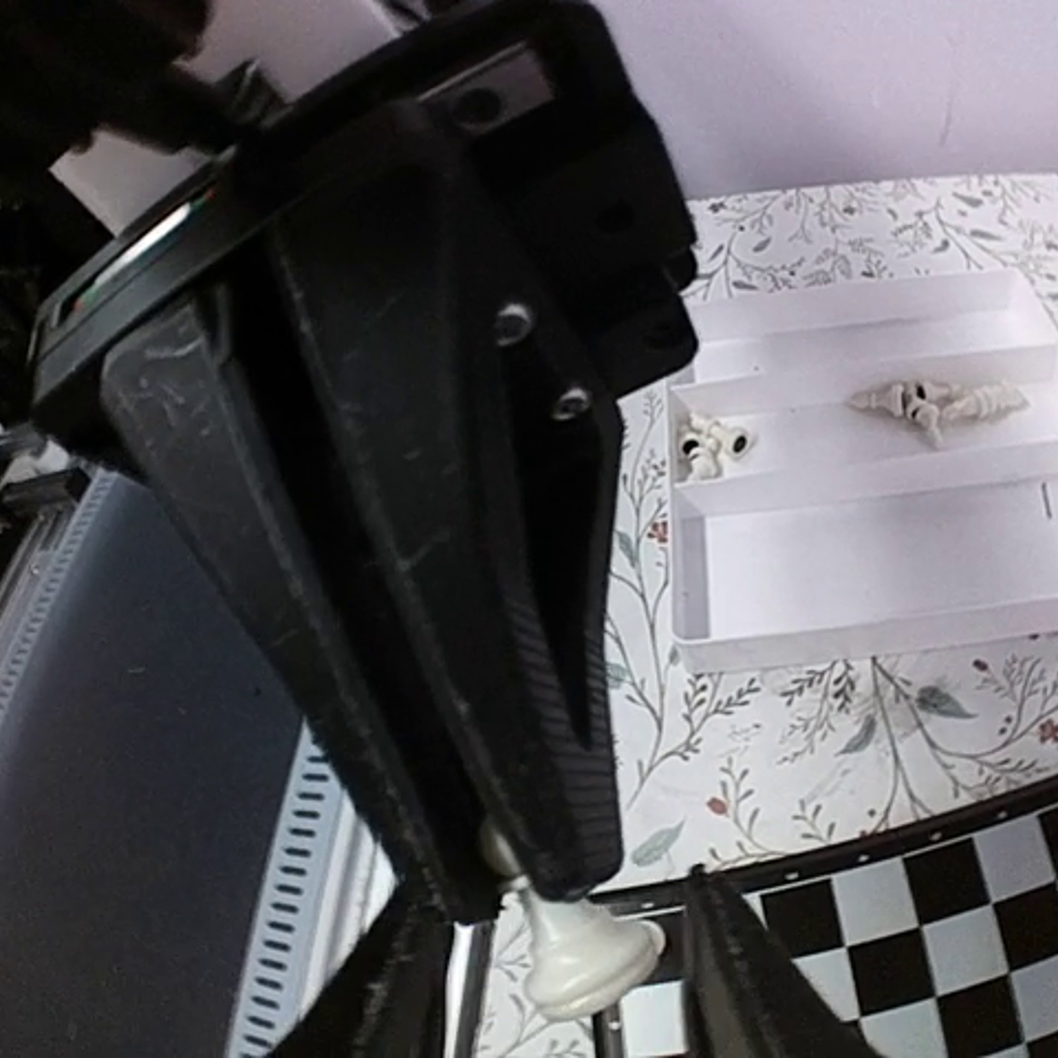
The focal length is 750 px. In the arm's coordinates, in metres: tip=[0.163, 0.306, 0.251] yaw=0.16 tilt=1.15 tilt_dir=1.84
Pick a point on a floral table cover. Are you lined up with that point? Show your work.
Floral table cover: pixel (741, 770)
Going straight down, the gripper lands at: (562, 908)
Gap right in the image ≈ 0.024 m
Gap up in the image ≈ 0.106 m
Image right, in the arm's axes = (cos(yaw), sin(yaw)) = (cos(0.16), sin(0.16)) = (0.987, 0.159)
Image up, in the arm's axes = (-sin(yaw), cos(yaw)) = (-0.159, 0.987)
Move = gap right × image right + gap up × image up = 0.024 × (0.987, 0.159) + 0.106 × (-0.159, 0.987) = (0.007, 0.108) m
Goal = tip + move = (0.163, 0.306) + (0.007, 0.108) = (0.170, 0.414) m
Length of the move = √(0.007² + 0.108²) = 0.108 m
Lined up (within 0.02 m)? 0.108 ≥ 0.02, so no
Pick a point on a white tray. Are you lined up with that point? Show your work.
White tray: pixel (849, 541)
Going straight down, the gripper lands at: (562, 908)
Gap right in the image ≈ 0.105 m
Gap up in the image ≈ 0.223 m
Image right, in the arm's axes = (cos(yaw), sin(yaw)) = (cos(0.16), sin(0.16)) = (0.987, 0.159)
Image up, in the arm's axes = (-sin(yaw), cos(yaw)) = (-0.159, 0.987)
Move = gap right × image right + gap up × image up = 0.105 × (0.987, 0.159) + 0.223 × (-0.159, 0.987) = (0.068, 0.237) m
Goal = tip + move = (0.163, 0.306) + (0.068, 0.237) = (0.231, 0.543) m
Length of the move = √(0.068² + 0.237²) = 0.247 m
Lined up (within 0.02 m)? 0.247 ≥ 0.02, so no
